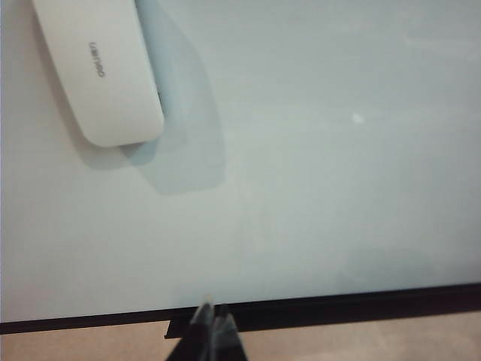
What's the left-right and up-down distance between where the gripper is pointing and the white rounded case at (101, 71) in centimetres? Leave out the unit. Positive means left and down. (+8.8, -3.3)
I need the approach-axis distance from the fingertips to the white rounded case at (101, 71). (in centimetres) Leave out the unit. 16.7
